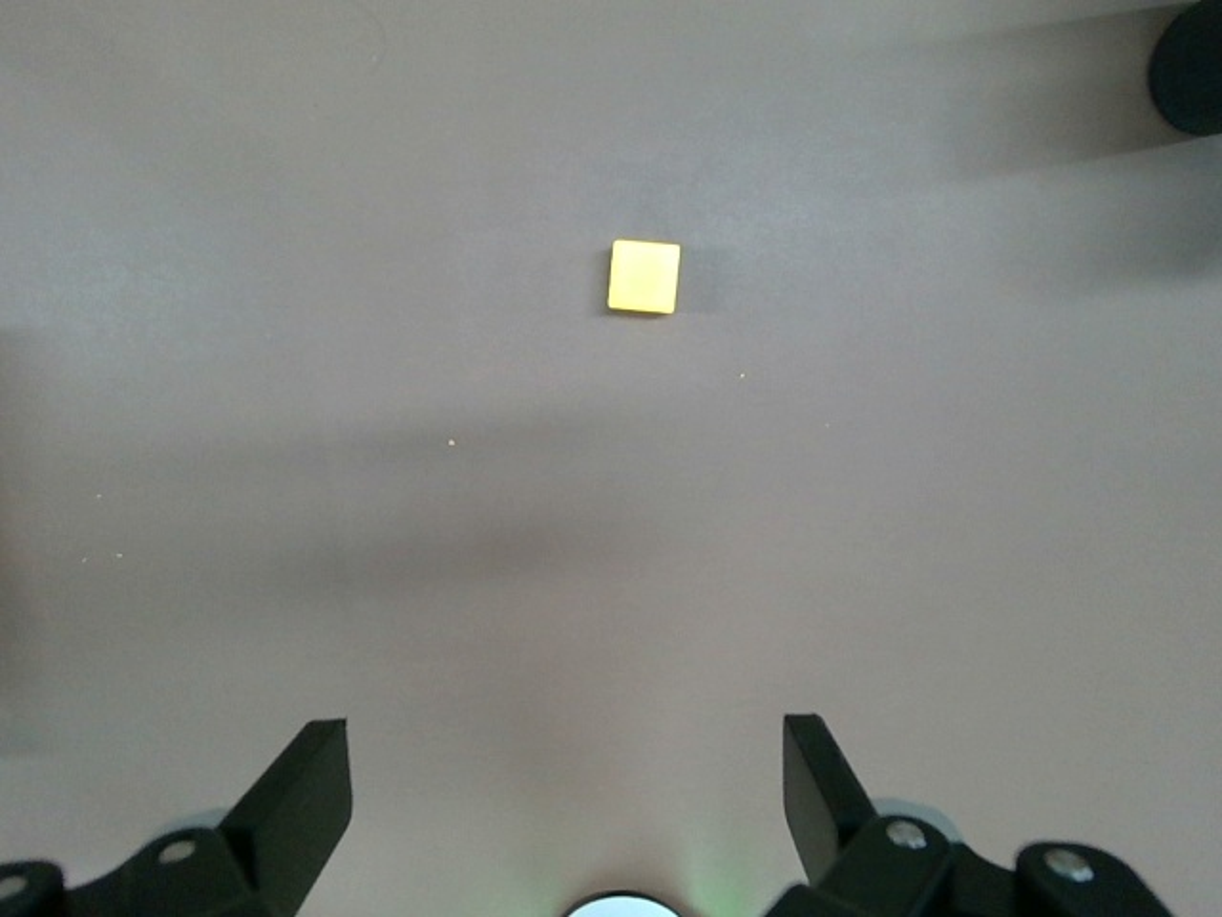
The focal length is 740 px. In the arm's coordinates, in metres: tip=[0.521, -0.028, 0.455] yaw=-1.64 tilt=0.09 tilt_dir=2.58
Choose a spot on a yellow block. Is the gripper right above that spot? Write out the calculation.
Yellow block: pixel (644, 276)
Where the gripper would land: (619, 428)
Gap right in the image ≈ 0.021 m
Gap up in the image ≈ 0.120 m
Image right, in the arm's axes = (cos(yaw), sin(yaw)) = (cos(-1.64), sin(-1.64)) = (-0.069, -0.998)
Image up, in the arm's axes = (-sin(yaw), cos(yaw)) = (0.998, -0.069)
Move = gap right × image right + gap up × image up = 0.021 × (-0.069, -0.998) + 0.120 × (0.998, -0.069) = (0.118, -0.029) m
Goal = tip + move = (0.521, -0.028) + (0.118, -0.029) = (0.639, -0.057) m
Distance to move = √(0.118² + (-0.029)²) = 0.122 m
Lined up (within 0.02 m)? 0.122 ≥ 0.02, so no
